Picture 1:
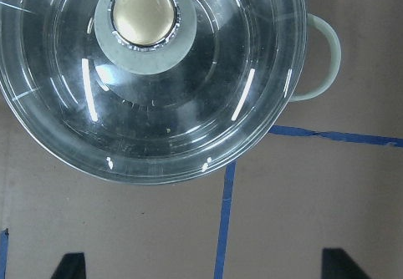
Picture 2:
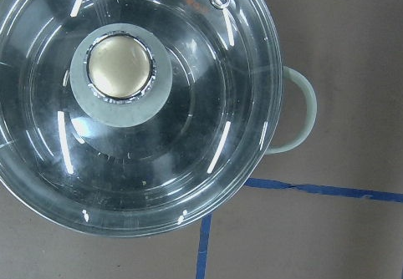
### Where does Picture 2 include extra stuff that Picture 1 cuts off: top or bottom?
top

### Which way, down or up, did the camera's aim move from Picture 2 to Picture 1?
down

